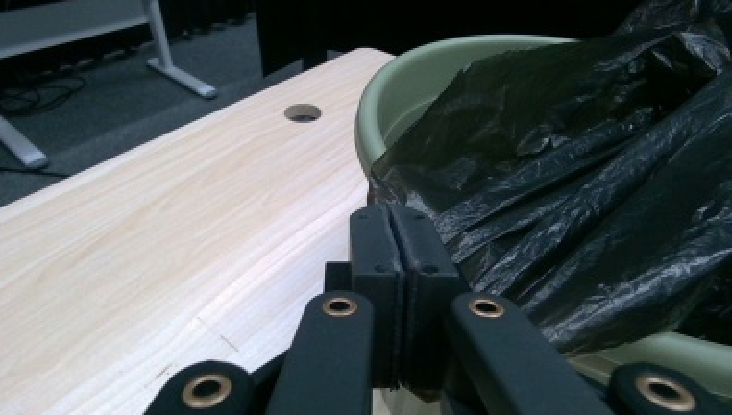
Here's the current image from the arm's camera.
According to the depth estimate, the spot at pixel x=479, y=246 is 0.108m from the camera.
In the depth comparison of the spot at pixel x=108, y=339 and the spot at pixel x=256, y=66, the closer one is the spot at pixel x=108, y=339.
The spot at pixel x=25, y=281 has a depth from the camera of 0.327m.
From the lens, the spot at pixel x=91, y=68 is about 2.006m away.
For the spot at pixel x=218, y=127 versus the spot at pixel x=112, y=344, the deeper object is the spot at pixel x=218, y=127.
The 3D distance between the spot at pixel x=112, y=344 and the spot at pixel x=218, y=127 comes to 0.298m.
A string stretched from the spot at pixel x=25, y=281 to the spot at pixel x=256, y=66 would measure 2.001m.
